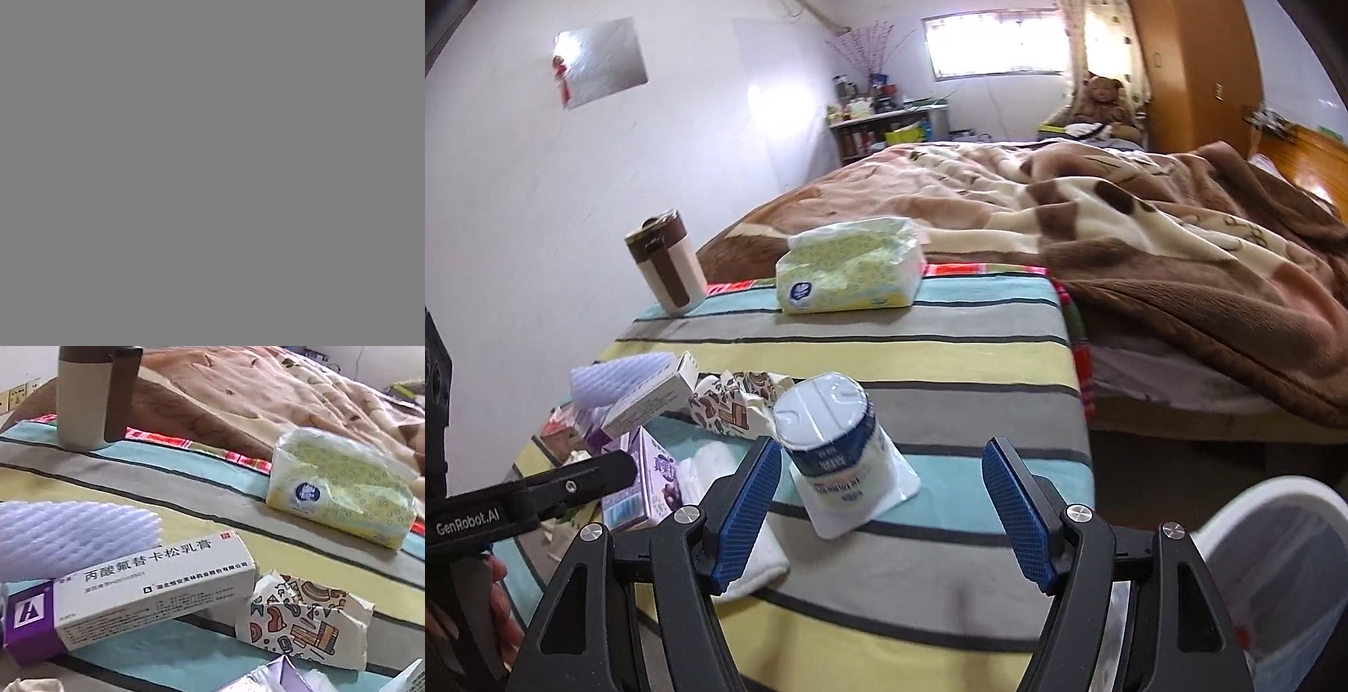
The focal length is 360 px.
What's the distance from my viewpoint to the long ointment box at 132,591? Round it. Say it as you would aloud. Sixteen centimetres
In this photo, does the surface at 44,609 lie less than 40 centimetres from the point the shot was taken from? Yep
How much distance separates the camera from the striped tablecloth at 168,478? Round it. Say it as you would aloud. Thirty-two centimetres
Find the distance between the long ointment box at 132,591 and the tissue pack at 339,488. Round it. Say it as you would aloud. Twenty-one centimetres
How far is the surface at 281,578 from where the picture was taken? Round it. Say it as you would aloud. Twenty-one centimetres
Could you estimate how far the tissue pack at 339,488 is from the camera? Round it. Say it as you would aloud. Thirty centimetres
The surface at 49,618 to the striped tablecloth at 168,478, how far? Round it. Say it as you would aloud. Nineteen centimetres
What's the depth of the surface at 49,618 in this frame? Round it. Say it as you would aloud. Fifteen centimetres
